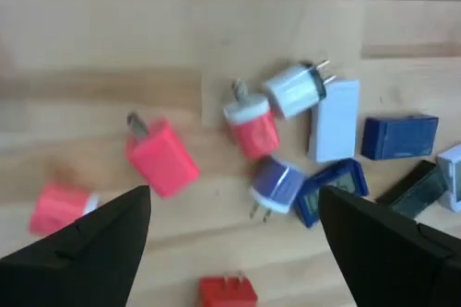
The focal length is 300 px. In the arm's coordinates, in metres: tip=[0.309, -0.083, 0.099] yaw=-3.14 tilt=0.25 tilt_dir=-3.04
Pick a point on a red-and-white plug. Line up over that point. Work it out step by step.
Red-and-white plug: at (253, 131)
Spot straight below the gripper: (186, 121)
Offset right in the image ≈ 0.039 m
Offset up in the image ≈ -0.002 m
Image right, in the arm's axes = (cos(yaw), sin(yaw)) = (cos(-3.14), sin(-3.14)) = (-1.000, -0.002)
Image up, in the arm's axes = (-sin(yaw), cos(yaw)) = (0.002, -1.000)
Move = offset right * image right + offset up * image up = 0.039 * (-1.000, -0.002) + (-0.002) * (0.002, -1.000) = (-0.039, 0.002) m
New position = tip + move = (0.309, -0.083) + (-0.039, 0.002) = (0.270, -0.081) m
Length of the move = sqrt((-0.039)^2 + 0.002^2) = 0.039 m
Lined up already (within 0.02 m)? 0.039 >= 0.02, so no
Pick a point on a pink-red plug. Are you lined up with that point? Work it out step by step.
Pink-red plug: at (162, 156)
Spot straight below the gripper: (186, 121)
Offset right in the image ≈ -0.021 m
Offset up in the image ≈ -0.012 m
Image right, in the arm's axes = (cos(yaw), sin(yaw)) = (cos(-3.14), sin(-3.14)) = (-1.000, -0.002)
Image up, in the arm's axes = (-sin(yaw), cos(yaw)) = (0.002, -1.000)
Move = offset right * image right + offset up * image up = -0.021 * (-1.000, -0.002) + (-0.012) * (0.002, -1.000) = (0.021, 0.012) m
New position = tip + move = (0.309, -0.083) + (0.021, 0.012) = (0.330, -0.071) m
Length of the move = sqrt(0.021^2 + 0.012^2) = 0.024 m
Lined up (within 0.02 m)? 0.024 >= 0.02, so no
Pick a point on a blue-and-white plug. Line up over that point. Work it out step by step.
Blue-and-white plug: at (277, 183)
Spot straight below the gripper: (186, 121)
Offset right in the image ≈ 0.060 m
Offset up in the image ≈ -0.042 m
Image right, in the arm's axes = (cos(yaw), sin(yaw)) = (cos(-3.14), sin(-3.14)) = (-1.000, -0.002)
Image up, in the arm's axes = (-sin(yaw), cos(yaw)) = (0.002, -1.000)
Move = offset right * image right + offset up * image up = 0.060 * (-1.000, -0.002) + (-0.042) * (0.002, -1.000) = (-0.060, 0.042) m
New position = tip + move = (0.309, -0.083) + (-0.060, 0.042) = (0.249, -0.041) m
Length of the move = sqrt((-0.060)^2 + 0.042^2) = 0.073 m
Lined up already (within 0.02 m)? 0.073 >= 0.02, so no
